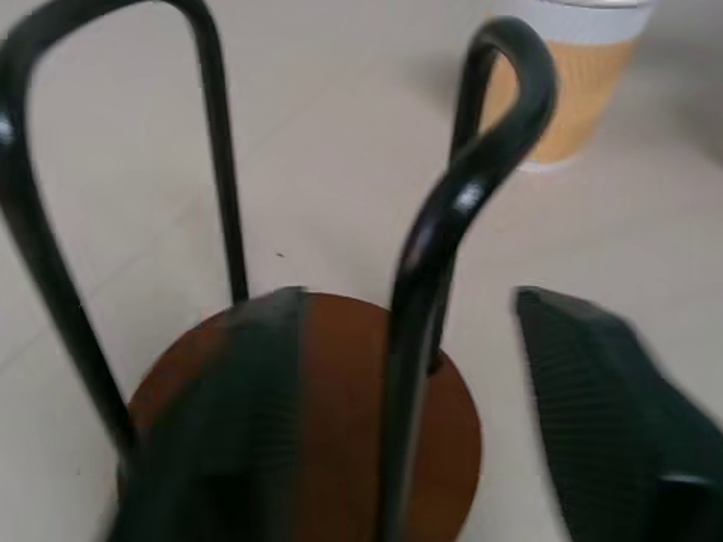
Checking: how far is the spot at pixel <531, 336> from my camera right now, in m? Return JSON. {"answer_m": 0.096}
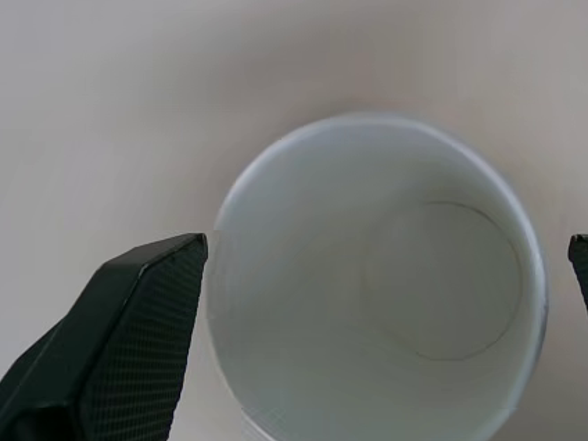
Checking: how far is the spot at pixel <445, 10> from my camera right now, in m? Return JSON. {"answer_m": 0.195}
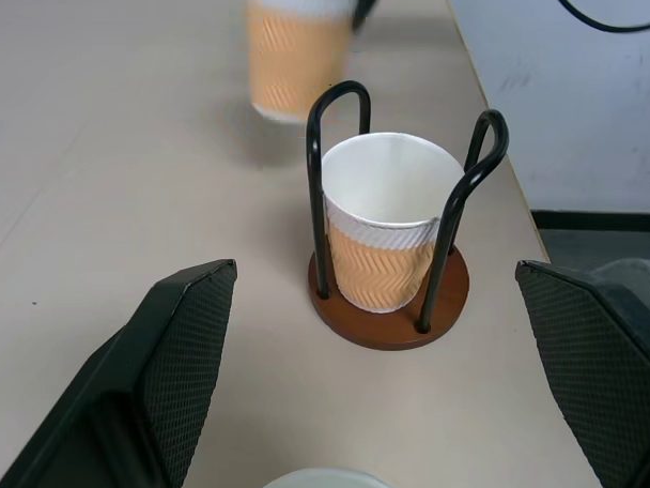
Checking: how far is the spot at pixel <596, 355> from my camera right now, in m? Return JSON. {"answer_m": 0.072}
